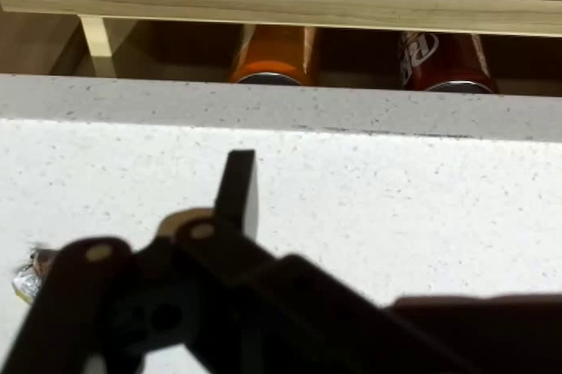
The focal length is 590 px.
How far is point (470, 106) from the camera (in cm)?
31.3
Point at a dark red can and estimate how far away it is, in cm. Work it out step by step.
Pixel: (443, 63)
Opposite edges: (400, 60), (486, 64)
Size in pixels = √((486 − 400)² + (64 − 60)²) = 86 px
Physical size ≈ 5.2 cm
Distance from the camera = focal length × physical size / size in pixels = 590 × 5.2 / 86 = 35.7 cm
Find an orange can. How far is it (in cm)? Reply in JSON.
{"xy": [283, 65], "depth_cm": 35.1}
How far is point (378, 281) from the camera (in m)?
0.372
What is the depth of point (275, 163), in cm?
31.2
